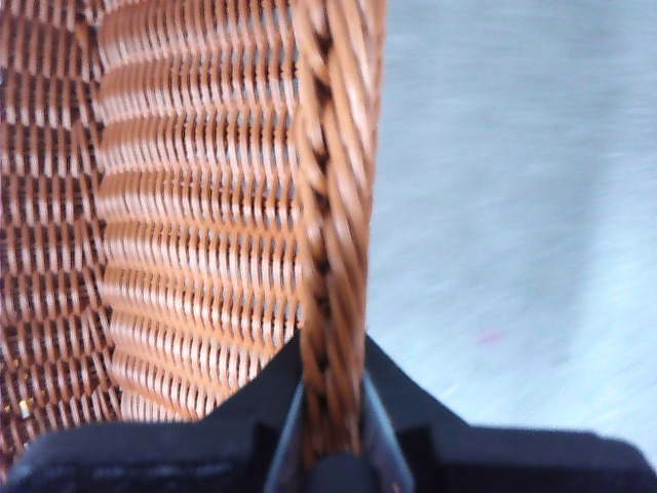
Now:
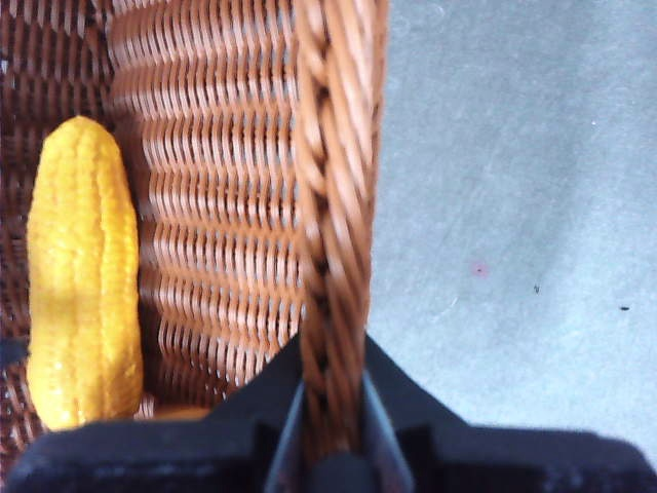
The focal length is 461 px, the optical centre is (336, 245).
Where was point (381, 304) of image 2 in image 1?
hidden
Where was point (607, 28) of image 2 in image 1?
[621, 32]
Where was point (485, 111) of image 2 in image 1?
[474, 152]
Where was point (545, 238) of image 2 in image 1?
[563, 300]
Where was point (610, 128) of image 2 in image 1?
[635, 160]
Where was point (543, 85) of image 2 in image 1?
[544, 114]
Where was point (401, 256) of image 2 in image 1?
[394, 326]
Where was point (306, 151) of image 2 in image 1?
moved
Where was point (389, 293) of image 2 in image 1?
hidden
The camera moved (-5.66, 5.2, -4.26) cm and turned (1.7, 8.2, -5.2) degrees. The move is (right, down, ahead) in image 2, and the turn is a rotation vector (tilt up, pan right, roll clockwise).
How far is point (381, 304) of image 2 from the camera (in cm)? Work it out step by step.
Match in image 1: hidden, so can't triangulate
Depth ~ 33.1 cm
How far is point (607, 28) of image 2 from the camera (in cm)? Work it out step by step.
Match in image 1: (621, 32)
Lens distortion: small
Without the rotation = (621, 32) rotated by (-1.7, -8.2, 5.2) degrees = (550, 85)
Disparity in x = 550 - 607 = -57 px
Pixels from centre = 550 - 336 = 214 px
Depth = (focal length * move right - pixels from centre * move ahead) / disparity = (461 * (-5.66) - 214 * (-4.26)) / (-57) = (-2609.26 - (-911.64)) / (-57) = -1697.62 / (-57) = 29.8 cm
